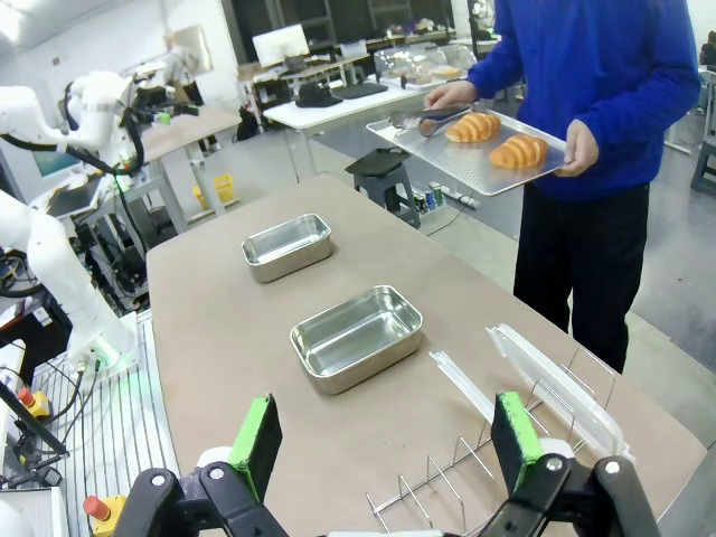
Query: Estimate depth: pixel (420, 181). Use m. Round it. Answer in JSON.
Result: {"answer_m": 2.97}
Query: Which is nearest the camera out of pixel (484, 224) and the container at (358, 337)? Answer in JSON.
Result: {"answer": "container at (358, 337)"}
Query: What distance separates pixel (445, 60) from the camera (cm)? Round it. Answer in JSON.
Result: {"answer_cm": 199}
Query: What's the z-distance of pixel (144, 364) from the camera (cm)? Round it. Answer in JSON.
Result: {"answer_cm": 90}
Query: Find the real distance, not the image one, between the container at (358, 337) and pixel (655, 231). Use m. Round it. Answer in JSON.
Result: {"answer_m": 2.33}
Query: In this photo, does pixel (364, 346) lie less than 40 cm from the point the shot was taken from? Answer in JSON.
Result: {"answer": false}
